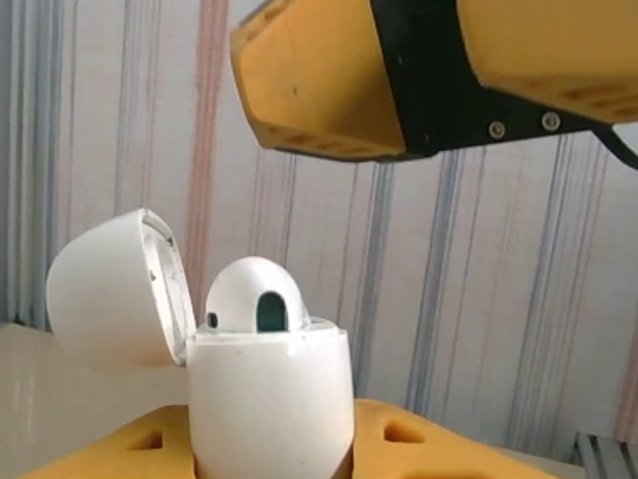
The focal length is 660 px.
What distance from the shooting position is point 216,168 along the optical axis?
0.806 metres

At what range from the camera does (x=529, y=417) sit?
0.770 meters

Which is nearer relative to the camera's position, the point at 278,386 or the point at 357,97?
the point at 278,386

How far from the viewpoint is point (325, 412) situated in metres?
0.074

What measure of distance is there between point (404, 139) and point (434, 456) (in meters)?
0.129

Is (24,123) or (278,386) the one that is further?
(24,123)

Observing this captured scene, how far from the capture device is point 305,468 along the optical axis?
0.239 feet

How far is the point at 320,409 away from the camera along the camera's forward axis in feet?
0.243

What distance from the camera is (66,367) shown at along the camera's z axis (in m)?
0.754

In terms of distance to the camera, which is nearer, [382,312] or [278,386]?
[278,386]

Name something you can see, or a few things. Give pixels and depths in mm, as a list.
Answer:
- case (270, 446): 72 mm
- white earbud (255, 298): 80 mm

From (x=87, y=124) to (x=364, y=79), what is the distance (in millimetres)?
740

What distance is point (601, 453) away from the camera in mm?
722

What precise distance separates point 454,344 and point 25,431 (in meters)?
0.469

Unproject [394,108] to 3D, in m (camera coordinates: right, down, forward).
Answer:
(0.022, -0.038, 0.189)

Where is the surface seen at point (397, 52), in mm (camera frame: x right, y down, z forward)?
(23, -55, 191)

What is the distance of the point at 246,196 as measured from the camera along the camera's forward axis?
0.803 meters

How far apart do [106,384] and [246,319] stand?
27.75 inches
